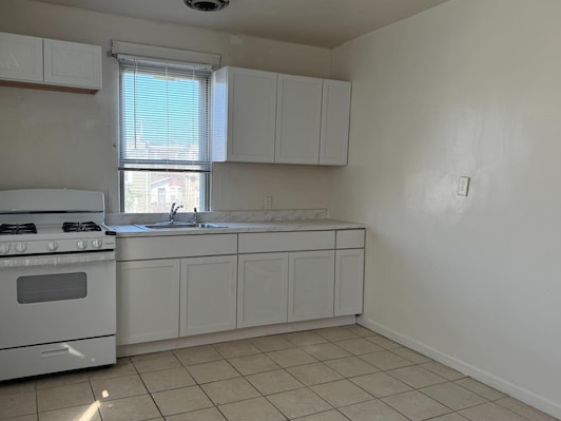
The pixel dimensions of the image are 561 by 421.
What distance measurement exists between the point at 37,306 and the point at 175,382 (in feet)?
3.05

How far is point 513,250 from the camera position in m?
2.81

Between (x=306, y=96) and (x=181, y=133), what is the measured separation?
3.56 ft

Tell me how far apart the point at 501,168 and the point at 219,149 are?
6.65ft

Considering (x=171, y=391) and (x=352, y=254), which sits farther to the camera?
(x=352, y=254)

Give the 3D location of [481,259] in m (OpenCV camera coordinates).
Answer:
(1.25, 0.30, 2.99)

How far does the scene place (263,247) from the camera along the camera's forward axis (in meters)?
3.60

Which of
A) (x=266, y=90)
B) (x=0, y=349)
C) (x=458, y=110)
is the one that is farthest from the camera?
(x=266, y=90)

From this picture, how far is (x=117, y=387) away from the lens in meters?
2.73

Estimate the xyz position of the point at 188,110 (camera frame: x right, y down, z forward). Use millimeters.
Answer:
(-757, -820, 3841)

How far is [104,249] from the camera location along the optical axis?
2.89 m

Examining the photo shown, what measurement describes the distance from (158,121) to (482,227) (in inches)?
97.7

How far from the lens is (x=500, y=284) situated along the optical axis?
2.88m

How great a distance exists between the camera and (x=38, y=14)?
3246mm

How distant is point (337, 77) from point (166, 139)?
5.51 feet

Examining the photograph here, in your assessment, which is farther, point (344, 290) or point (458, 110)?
point (344, 290)

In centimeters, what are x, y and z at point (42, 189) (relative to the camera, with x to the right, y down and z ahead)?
(-165, -15, 321)

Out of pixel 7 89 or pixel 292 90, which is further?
pixel 292 90

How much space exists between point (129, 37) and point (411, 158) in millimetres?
2310

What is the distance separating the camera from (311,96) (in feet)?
13.1

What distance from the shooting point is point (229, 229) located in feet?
11.3

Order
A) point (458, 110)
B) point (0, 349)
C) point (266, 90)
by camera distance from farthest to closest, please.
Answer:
point (266, 90), point (458, 110), point (0, 349)

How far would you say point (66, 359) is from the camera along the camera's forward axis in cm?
281
